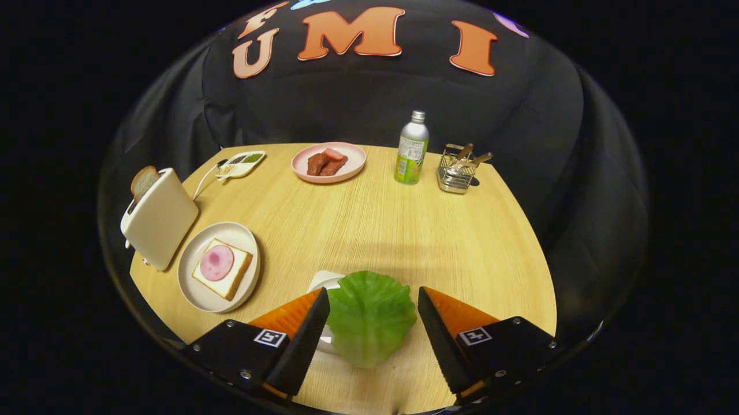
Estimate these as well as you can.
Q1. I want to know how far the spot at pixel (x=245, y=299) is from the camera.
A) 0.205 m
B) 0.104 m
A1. A

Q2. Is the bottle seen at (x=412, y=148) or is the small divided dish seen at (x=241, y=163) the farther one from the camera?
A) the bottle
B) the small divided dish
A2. B

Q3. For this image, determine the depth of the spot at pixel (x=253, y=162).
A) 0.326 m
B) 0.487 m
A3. B

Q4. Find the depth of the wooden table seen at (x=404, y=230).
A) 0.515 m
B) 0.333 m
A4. B

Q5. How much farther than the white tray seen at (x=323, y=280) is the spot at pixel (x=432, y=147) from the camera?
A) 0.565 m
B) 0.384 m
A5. B

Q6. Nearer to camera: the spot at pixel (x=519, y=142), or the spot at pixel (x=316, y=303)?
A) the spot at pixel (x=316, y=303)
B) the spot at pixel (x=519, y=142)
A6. A

